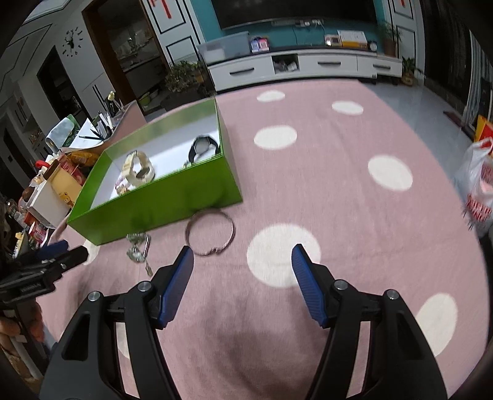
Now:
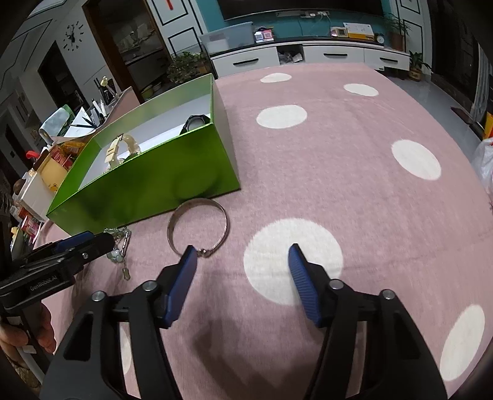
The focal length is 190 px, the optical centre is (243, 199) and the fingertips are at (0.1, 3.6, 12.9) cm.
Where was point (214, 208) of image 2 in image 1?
[222, 216]
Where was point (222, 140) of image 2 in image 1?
[228, 163]
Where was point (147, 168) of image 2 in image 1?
[163, 186]
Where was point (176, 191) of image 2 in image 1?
[189, 203]
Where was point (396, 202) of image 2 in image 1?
[366, 210]
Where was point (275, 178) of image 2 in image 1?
[270, 192]
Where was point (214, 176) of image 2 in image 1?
[221, 191]
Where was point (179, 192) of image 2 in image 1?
[191, 204]
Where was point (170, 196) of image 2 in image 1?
[183, 208]
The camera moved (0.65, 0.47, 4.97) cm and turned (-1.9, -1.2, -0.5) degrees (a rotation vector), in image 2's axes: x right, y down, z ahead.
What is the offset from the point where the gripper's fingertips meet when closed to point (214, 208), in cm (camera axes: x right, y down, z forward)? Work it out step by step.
In image 1: (222, 216)
Lens distortion: small
Corrected for the turn = (222, 216) rotated by (1.9, 1.2, 0.5) degrees = (226, 209)
Disparity in x = 226 − 214 = 12 px
Pixels from centre = 226 − 243 = -17 px
Depth = (focal length × move right − pixels from centre × move ahead) / disparity = (190 × 0.65 − (-17) × 4.97) / 12 = (123.5 − (-84.49)) / 12 = 207.99 / 12 = 17.3 cm
Right of the camera = (x − centre x) × depth / focal length = (214 − 243) × 17.3 / 190 = -2.6 cm
Down from the camera = (y − centre y) × depth / focal length = (208 − 199) × 17.3 / 190 = 0.8 cm
Offset = (right, down, depth) − fingertips = (-2.6, 0.8, 17.3) − (0.1, 3.6, 12.9) = (-2.7, -2.8, 4.4) cm
Would closing now pinch that exact spot? no
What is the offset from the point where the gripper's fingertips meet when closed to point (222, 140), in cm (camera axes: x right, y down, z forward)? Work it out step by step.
In image 1: (228, 163)
Lens distortion: too large to triangulate
Depth by eye ≈ 13.9 cm
Right of the camera ≈ -1.7 cm
Down from the camera ≈ -4.5 cm
Offset = (right, down, depth) − fingertips = (-1.7, -4.5, 13.9) − (0.1, 3.6, 12.9) = (-1.8, -8.1, 1.0) cm
Would closing now pinch that exact spot? no
